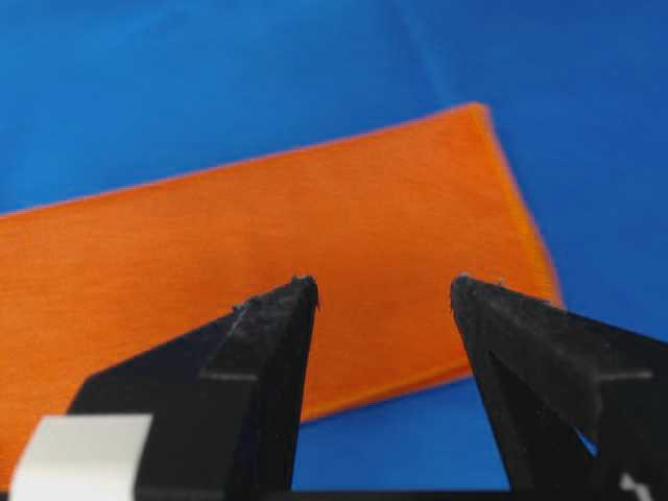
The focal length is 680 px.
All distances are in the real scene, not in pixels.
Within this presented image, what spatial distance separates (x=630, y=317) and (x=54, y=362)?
0.896 feet

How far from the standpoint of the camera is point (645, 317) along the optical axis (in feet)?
1.071

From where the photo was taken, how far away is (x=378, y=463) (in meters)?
0.297

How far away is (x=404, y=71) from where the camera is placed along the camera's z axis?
1.359 ft

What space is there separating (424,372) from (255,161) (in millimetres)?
147

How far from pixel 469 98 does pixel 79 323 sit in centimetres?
25.0

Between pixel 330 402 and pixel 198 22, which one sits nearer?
pixel 330 402

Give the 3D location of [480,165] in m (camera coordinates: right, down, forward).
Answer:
(0.083, -0.052, 0.372)

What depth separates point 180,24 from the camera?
0.437 metres

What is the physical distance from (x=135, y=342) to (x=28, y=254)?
7.5cm

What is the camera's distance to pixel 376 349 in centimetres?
31.9

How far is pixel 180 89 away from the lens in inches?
16.09

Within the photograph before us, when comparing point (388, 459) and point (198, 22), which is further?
point (198, 22)

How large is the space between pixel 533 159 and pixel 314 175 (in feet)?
0.404

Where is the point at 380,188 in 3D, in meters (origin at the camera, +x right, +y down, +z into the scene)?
(0.027, -0.039, 0.364)

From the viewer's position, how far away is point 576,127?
389 mm

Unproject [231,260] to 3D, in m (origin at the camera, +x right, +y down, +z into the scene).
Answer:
(-0.049, 0.000, 0.339)

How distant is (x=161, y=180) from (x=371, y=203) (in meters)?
0.117

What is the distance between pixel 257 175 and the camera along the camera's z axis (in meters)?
0.366

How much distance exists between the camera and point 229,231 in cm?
34.7
